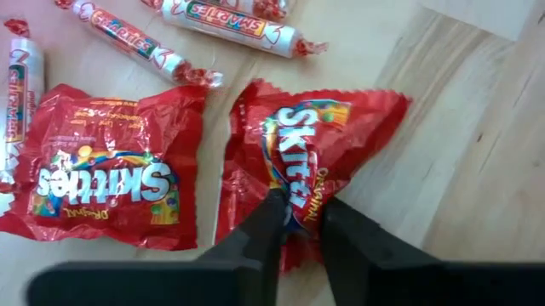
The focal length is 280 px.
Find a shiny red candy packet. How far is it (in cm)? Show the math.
Location: (105, 175)
Edges: (18, 157), (196, 169)
Size in the image = √((196 − 18)² + (169 − 157)²) = 178 px
Real size ≈ 7.3 cm
Distance from the camera = focal length × real size ÷ size in the image = 280 × 7.3 ÷ 178 = 11.5 cm
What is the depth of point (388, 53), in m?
0.120
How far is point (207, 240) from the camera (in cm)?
11.7
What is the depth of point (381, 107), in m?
0.091
